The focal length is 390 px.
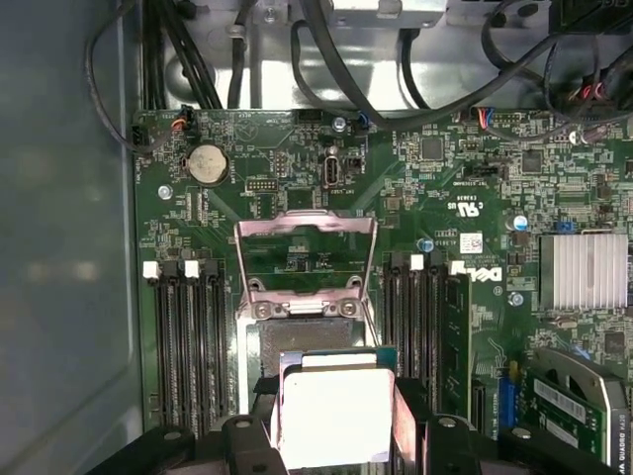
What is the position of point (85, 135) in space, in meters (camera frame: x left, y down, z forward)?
(0.101, -0.047, 0.169)

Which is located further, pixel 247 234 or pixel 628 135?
pixel 628 135

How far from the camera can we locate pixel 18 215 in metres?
0.126

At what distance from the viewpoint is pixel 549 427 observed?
0.621ft

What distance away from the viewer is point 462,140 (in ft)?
0.731

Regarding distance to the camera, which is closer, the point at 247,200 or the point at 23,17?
the point at 23,17

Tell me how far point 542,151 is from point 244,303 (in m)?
0.192

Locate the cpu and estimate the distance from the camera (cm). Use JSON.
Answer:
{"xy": [334, 421], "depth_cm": 15.0}

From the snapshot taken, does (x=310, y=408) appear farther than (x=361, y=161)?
No

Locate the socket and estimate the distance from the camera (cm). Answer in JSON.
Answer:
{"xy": [297, 341], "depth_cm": 21.6}

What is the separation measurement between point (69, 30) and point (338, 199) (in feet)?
0.470

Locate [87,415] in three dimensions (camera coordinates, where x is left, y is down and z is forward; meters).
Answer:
(0.098, 0.074, 0.166)

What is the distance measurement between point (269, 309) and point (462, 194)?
0.417ft

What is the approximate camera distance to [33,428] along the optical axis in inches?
5.19

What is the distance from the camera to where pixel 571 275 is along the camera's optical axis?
0.218 metres

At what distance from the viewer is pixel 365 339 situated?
0.216m

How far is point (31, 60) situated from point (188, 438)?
0.444ft

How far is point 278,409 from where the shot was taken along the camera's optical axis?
130mm

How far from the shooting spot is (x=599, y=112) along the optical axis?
22.1 cm
